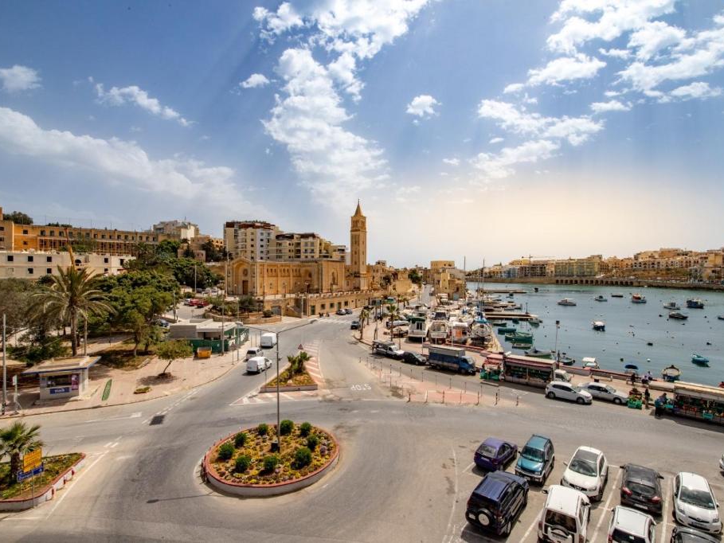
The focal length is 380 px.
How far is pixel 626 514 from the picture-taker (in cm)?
1151

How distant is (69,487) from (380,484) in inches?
491

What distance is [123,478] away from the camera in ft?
52.4

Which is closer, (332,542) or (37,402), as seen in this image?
(332,542)

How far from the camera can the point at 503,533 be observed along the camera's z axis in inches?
472

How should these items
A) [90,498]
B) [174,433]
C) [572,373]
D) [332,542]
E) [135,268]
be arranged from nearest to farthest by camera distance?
[332,542] < [90,498] < [174,433] < [572,373] < [135,268]

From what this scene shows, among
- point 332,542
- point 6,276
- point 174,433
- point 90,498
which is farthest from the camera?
point 6,276

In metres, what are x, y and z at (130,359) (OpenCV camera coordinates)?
(-20.76, 7.96, 34.28)

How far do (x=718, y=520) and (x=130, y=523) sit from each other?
19359 mm

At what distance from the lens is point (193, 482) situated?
15.7m

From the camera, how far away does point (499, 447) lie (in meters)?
16.3

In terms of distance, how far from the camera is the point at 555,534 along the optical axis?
1116 cm

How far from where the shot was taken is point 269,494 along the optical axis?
47.9 ft

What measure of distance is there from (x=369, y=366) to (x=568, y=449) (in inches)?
777

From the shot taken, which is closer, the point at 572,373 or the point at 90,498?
the point at 90,498

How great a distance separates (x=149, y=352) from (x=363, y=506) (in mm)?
30625

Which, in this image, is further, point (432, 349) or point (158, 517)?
point (432, 349)

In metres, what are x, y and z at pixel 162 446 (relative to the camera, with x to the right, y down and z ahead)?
(-9.87, 8.68, 18.87)

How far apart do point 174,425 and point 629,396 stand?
93.8 feet

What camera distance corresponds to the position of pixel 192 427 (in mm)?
21058

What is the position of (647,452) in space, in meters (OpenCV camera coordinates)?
(13.37, 8.53, 17.70)

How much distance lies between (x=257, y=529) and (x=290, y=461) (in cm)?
389

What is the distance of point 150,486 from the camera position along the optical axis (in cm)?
1536
